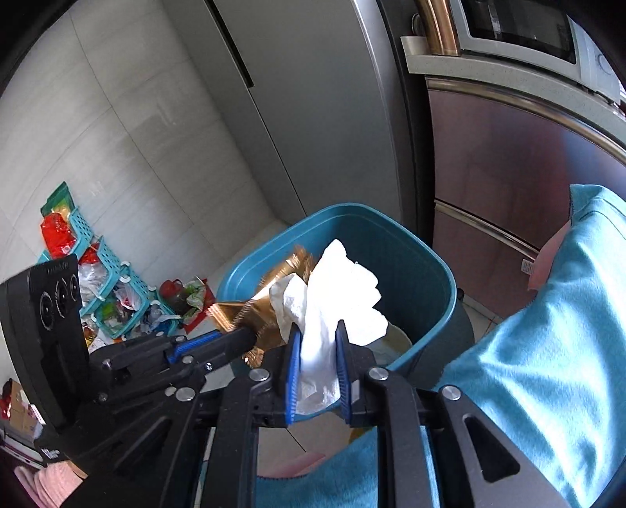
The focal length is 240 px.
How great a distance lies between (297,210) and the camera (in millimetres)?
1078

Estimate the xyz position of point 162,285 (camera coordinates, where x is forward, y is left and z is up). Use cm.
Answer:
(114.1, 84.4, -7.9)

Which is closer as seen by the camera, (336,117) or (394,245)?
(394,245)

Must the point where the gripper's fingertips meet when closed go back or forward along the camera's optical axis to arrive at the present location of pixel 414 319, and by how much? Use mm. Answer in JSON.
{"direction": "forward", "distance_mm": 126}

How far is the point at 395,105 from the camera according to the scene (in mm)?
371

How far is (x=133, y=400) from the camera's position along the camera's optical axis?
0.270ft

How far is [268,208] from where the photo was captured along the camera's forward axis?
4.543 feet

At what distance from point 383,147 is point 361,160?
0.088m

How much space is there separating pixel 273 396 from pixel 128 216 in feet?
4.092

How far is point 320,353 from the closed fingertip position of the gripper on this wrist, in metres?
0.023

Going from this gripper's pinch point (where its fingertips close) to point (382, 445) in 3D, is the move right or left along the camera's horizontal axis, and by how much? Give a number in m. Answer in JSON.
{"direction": "right", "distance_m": 0.017}

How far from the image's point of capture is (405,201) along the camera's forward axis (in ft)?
1.796

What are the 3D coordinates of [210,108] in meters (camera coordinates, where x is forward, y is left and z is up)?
(0.874, 0.499, 0.779)

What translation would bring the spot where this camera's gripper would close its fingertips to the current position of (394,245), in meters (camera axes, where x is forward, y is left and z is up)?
(0.108, -0.081, 0.062)

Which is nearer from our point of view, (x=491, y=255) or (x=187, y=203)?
(x=491, y=255)

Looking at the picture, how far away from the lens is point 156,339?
5.84 inches

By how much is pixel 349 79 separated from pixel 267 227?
115.2 centimetres

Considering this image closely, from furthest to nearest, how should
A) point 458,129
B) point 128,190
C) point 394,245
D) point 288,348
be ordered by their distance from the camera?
point 128,190 > point 458,129 > point 394,245 > point 288,348

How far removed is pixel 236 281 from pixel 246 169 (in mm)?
1111

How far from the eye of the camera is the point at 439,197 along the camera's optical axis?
53.7 cm

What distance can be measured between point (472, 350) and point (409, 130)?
0.492 m

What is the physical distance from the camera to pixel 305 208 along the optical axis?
0.999 meters

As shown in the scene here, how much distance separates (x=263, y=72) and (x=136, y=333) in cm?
126.0

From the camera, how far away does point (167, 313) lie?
1.040m

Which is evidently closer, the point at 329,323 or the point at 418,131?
the point at 329,323

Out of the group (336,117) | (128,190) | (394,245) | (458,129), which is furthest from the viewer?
(128,190)

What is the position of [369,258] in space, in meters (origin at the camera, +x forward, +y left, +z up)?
(0.288, -0.067, 0.016)
